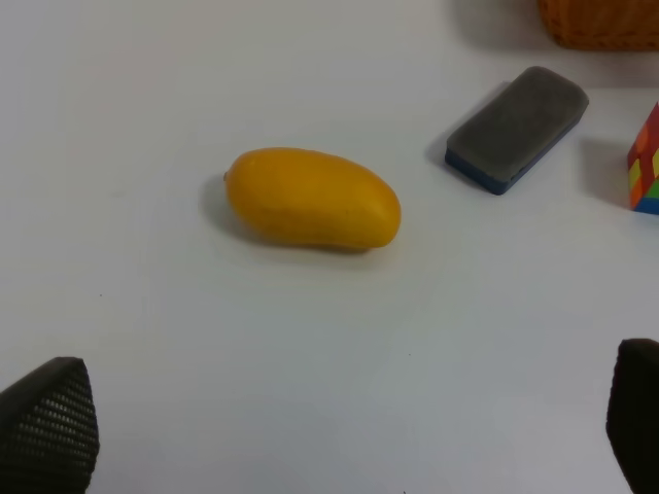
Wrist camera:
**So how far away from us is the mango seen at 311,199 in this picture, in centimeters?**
It's about 25.9 cm away.

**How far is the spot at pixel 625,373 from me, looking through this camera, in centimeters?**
Depth: 11.5 cm.

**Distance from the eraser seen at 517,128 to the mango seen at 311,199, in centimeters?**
Roughly 12.3 cm in a straight line.

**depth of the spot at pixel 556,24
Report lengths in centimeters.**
It's about 35.7 cm away.

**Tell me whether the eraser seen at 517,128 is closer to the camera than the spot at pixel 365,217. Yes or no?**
No.

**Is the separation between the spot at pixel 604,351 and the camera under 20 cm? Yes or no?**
No.

